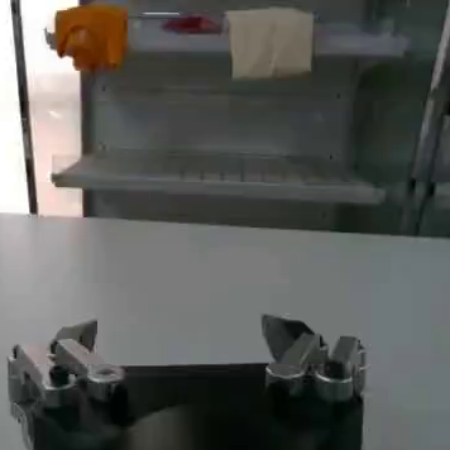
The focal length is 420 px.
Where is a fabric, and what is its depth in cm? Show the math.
Location: (271, 30)
Opposite edges: (230, 45), (313, 39)
Size in the image = √((313 − 230)² + (45 − 39)²) = 83 px
True size ≈ 19.7 cm
Depth = focal length × true size / size in the image = 420 × 19.7 / 83 = 99.7 cm
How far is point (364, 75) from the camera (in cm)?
129.3
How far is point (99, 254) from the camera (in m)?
0.50
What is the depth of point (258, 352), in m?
0.33
